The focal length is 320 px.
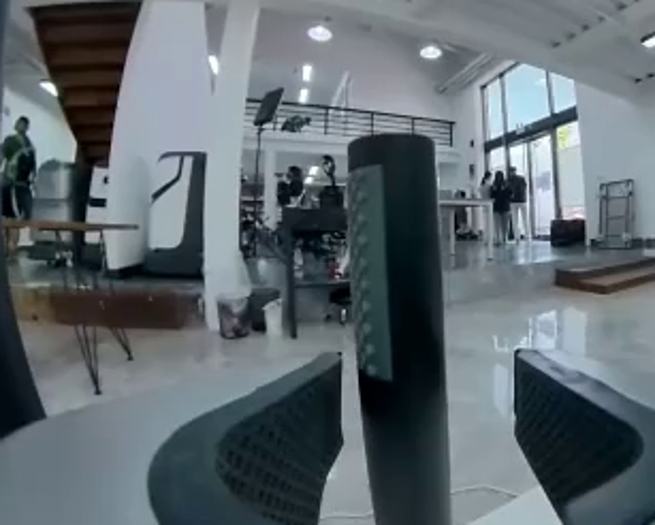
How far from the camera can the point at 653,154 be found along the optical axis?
2.877 metres

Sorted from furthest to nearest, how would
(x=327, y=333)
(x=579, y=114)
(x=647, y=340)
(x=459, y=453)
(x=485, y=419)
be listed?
(x=579, y=114)
(x=327, y=333)
(x=647, y=340)
(x=485, y=419)
(x=459, y=453)

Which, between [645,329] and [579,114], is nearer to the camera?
[645,329]

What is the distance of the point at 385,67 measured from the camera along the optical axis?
5.337 meters

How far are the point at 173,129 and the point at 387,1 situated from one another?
247.6 cm

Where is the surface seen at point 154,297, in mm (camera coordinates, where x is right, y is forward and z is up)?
(-1281, 2463, -284)

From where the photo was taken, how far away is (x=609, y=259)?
3.026 meters

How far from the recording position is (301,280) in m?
2.476

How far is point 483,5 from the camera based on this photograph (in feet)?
7.326

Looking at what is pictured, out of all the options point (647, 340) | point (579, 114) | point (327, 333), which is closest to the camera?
point (647, 340)

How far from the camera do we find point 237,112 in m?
2.417

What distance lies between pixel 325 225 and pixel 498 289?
1920mm

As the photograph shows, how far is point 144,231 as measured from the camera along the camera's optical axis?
2870 mm

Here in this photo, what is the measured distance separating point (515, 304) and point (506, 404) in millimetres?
1729

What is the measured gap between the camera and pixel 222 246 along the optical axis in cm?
244.5

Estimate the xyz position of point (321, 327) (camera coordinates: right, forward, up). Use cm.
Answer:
(-5.5, 248.6, -48.1)

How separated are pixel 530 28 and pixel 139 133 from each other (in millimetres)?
4018

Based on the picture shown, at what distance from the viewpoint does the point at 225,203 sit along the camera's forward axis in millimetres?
2449

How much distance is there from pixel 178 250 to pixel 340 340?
1559 millimetres

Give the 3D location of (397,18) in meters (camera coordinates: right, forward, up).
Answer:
(0.514, 2.398, 2.234)

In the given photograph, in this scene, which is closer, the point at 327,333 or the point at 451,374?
the point at 451,374

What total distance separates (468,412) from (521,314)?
4.864ft

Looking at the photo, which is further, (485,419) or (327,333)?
(327,333)
